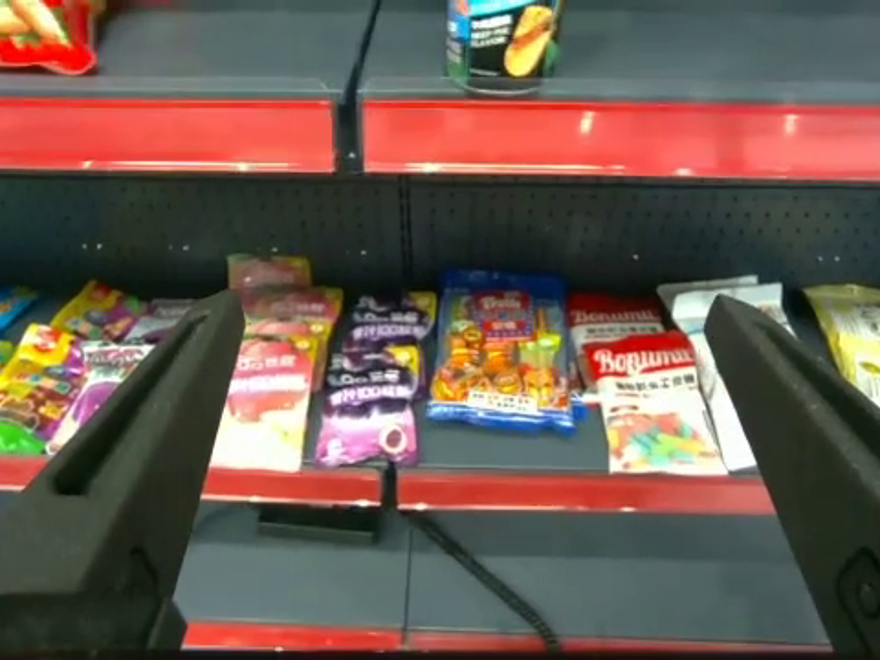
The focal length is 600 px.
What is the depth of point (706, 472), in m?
0.641
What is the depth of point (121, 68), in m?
0.379
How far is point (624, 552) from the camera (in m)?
0.994
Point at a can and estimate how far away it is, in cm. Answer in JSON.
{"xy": [501, 30], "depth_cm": 32.0}
